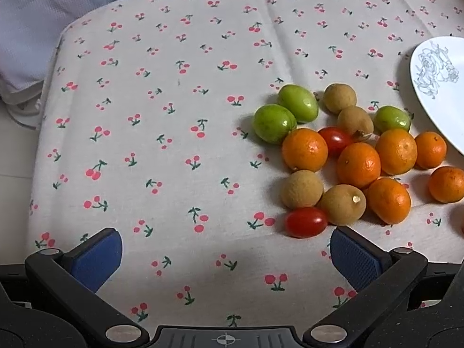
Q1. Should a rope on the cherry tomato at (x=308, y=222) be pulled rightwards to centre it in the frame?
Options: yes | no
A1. no

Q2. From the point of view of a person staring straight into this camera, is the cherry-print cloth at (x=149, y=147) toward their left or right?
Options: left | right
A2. right

